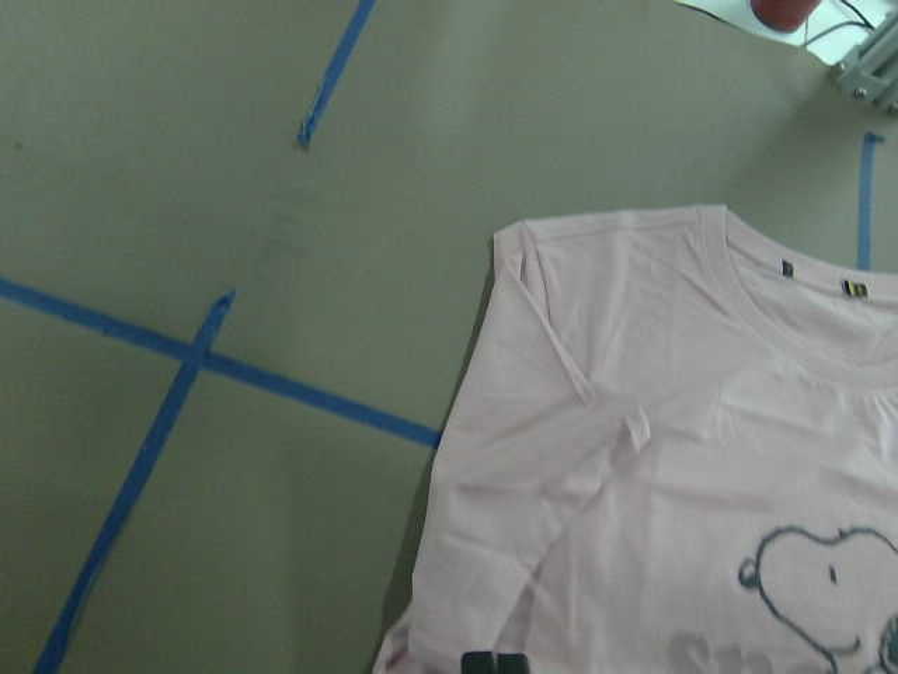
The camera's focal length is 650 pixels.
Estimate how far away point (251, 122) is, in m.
0.43
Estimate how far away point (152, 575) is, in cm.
31.1
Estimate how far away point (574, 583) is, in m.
0.34
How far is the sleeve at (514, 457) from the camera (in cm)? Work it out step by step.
True span: about 9.2 cm
Opposite edges: (443, 438), (602, 481)
Span in the image = sqrt((602 - 443)^2 + (481 - 438)^2) = 165 px
Distance = focal length * true span / span in the image = 650 * 9.2 / 165 = 36.2 cm
